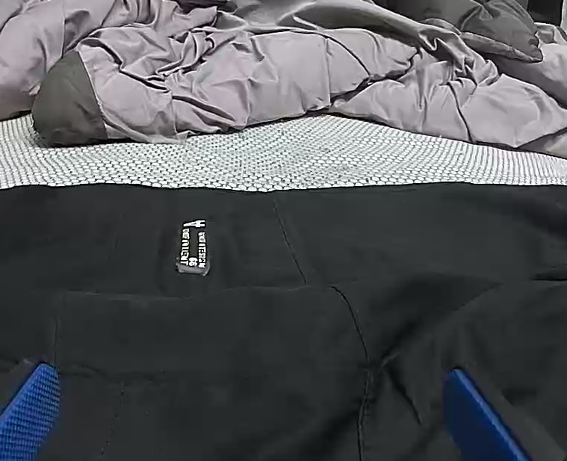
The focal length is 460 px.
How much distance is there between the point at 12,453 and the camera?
0.257 feet

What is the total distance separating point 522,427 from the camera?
0.084m

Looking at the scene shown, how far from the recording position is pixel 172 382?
0.241 meters

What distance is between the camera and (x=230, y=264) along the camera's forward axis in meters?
0.355

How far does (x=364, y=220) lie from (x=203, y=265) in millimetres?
176

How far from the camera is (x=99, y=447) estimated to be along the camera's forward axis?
0.196 metres

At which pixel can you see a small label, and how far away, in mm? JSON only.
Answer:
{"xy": [193, 247], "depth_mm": 372}

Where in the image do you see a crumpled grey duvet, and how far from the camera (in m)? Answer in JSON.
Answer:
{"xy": [300, 68], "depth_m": 0.760}

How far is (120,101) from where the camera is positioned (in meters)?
0.608

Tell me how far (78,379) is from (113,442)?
0.050 metres

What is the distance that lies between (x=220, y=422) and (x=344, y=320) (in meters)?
0.106

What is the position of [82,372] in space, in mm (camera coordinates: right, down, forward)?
(-113, 81, 237)

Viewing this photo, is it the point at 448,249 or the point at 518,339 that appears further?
the point at 448,249

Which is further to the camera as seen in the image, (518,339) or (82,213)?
(82,213)

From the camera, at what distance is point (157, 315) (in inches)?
11.33

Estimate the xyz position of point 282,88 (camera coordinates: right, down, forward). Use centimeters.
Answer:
(0.1, -23.4, 74.2)

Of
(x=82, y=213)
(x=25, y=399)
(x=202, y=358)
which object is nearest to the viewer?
(x=25, y=399)

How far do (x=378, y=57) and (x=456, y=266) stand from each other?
54.9 cm

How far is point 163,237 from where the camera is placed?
1.249 feet
